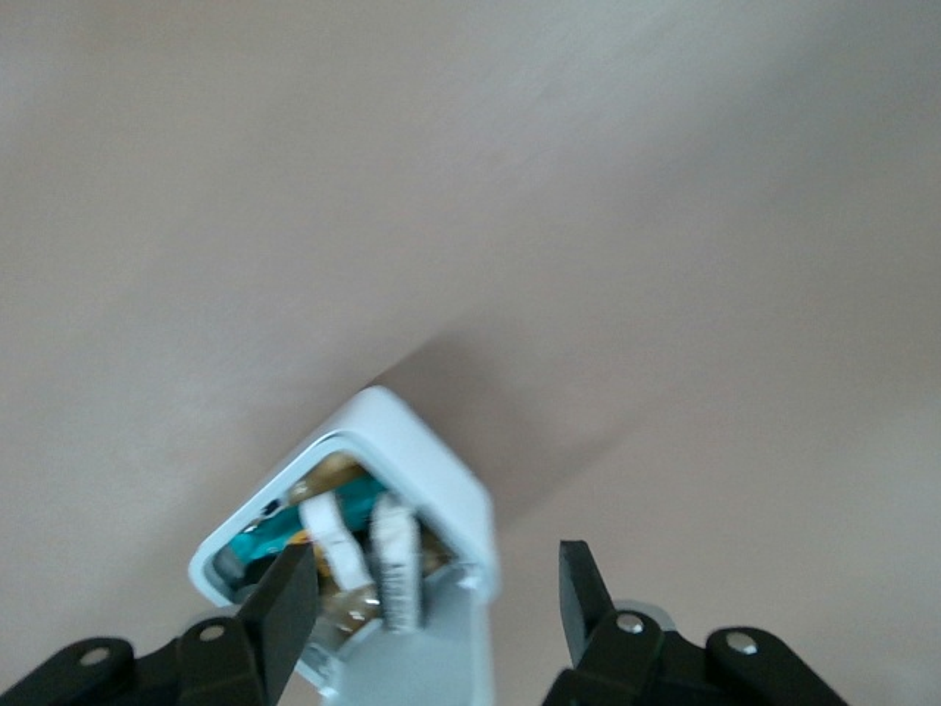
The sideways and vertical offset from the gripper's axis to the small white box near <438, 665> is 0.8 centimetres left and 13.4 centimetres down.
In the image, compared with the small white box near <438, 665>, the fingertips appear higher.
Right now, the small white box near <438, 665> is 19.6 centimetres from the gripper tips.
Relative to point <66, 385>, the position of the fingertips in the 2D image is lower.
